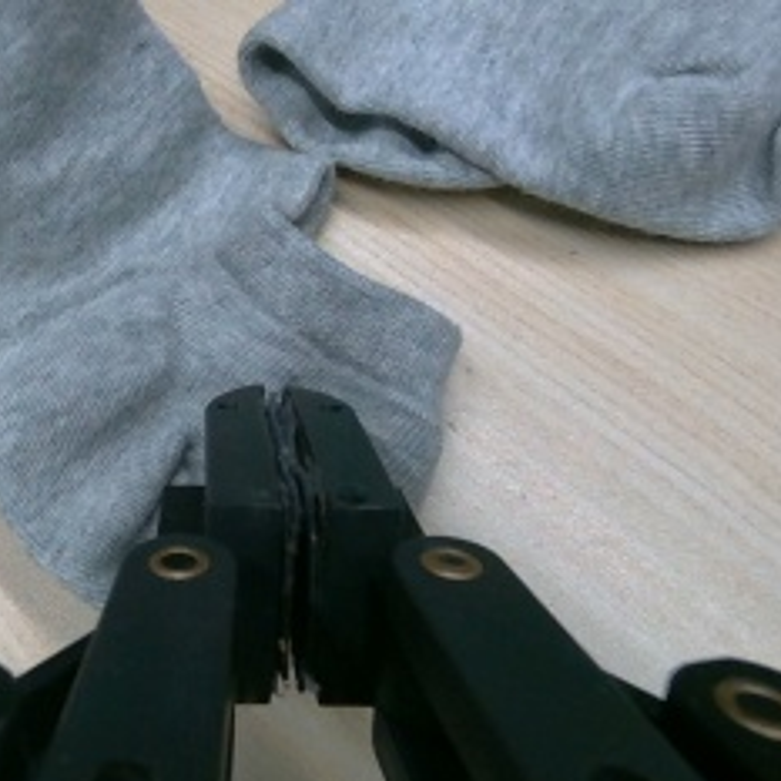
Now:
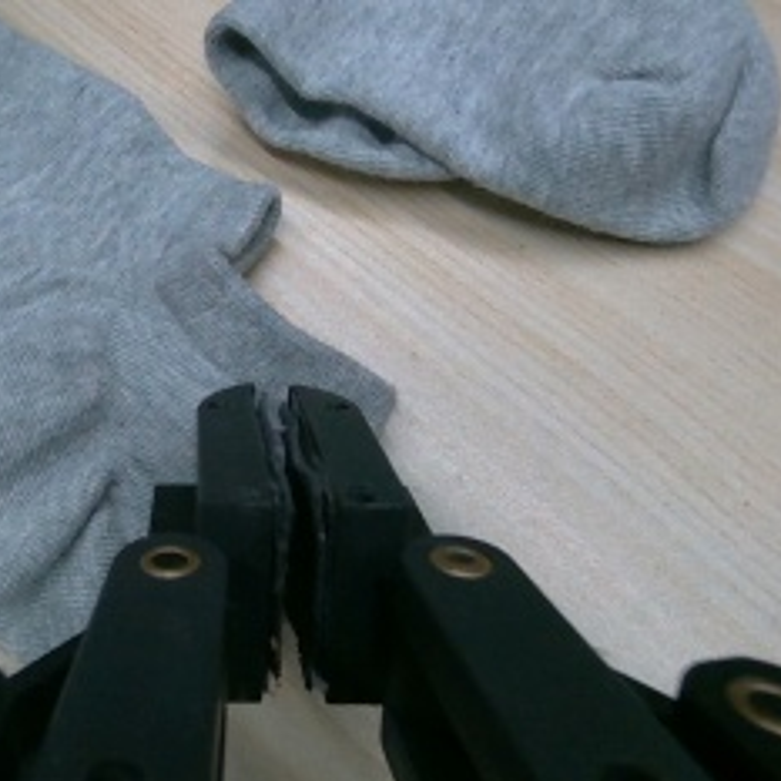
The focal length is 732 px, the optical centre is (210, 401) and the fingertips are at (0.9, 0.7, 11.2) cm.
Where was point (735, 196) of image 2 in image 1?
out of view
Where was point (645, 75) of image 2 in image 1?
[700, 70]
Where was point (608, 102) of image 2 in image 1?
[662, 100]
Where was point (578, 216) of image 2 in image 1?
[633, 219]
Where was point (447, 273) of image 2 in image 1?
[498, 283]
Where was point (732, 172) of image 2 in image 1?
out of view
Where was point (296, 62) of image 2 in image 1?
[333, 74]
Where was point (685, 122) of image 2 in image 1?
[745, 117]
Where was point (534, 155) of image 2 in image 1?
[585, 159]
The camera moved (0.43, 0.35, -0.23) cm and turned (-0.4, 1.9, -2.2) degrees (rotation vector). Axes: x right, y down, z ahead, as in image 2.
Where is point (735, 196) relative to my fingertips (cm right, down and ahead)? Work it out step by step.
Same point in image 1: out of view, so can't triangulate
Depth by eye ≈ 12.5 cm
Right of the camera ≈ 9.1 cm
Down from the camera ≈ -3.6 cm
Offset = (right, down, depth) - fingertips = (9.1, -3.6, 12.5) - (0.9, 0.7, 11.2) = (8.2, -4.3, 1.3) cm
Would the fingertips close on that exact spot? no
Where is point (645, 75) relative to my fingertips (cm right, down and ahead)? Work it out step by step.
Same point in image 1: (700, 70)
Lens distortion: small
Without the rotation = (700, 70) rotated by (0.4, -1.9, 2.2) degrees = (679, 89)
Shift in x = 679 - 645 = 34 px
Pixels from centre = 679 - 210 = 469 px
Depth = (focal length * move right - pixels from centre * move ahead) / shift = (732 * 0.43 - 469 * (-0.23)) / 34 = (314.76 - (-107.87)) / 34 = 422.63 / 34 = 12.4 cm
Right of the camera ≈ 7.5 cm
Down from the camera ≈ -5.6 cm
Offset = (right, down, depth) - fingertips = (7.5, -5.6, 12.4) - (0.9, 0.7, 11.2) = (6.6, -6.3, 1.2) cm
Would the fingertips close on that exact spot? no
